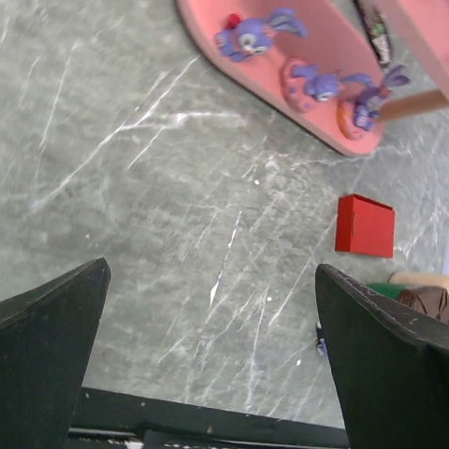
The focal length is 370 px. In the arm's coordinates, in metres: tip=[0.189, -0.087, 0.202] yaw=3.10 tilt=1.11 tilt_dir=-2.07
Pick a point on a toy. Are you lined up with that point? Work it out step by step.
Toy: pixel (250, 37)
Where the gripper would land if lowered vertically: (60, 256)
Offset right in the image ≈ 0.135 m
Offset up in the image ≈ 0.201 m
Image right, in the arm's axes = (cos(yaw), sin(yaw)) = (cos(3.10), sin(3.10)) = (-0.999, 0.042)
Image up, in the arm's axes = (-sin(yaw), cos(yaw)) = (-0.042, -0.999)
Move = offset right · image right + offset up · image up = 0.135 · (-0.999, 0.042) + 0.201 · (-0.042, -0.999) = (-0.143, -0.195) m
Goal = tip + move = (0.189, -0.087) + (-0.143, -0.195) = (0.046, -0.282) m
Length of the move = √((-0.143)² + (-0.195)²) = 0.242 m
Lined up (within 0.02 m)? 0.242 ≥ 0.02, so no
